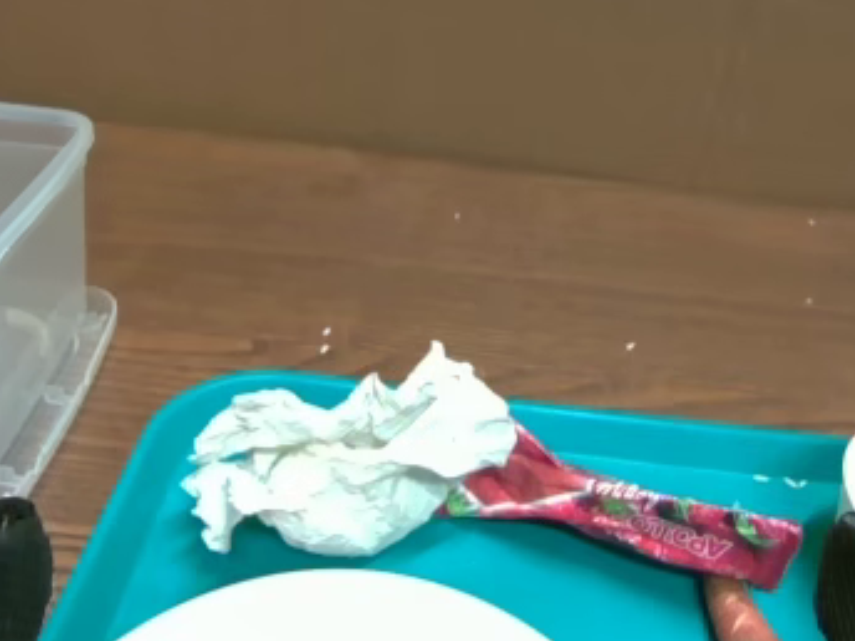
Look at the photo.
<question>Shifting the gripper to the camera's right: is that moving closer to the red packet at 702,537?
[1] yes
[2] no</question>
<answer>[1] yes</answer>
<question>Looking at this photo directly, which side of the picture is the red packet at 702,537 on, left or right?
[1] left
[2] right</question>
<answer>[2] right</answer>
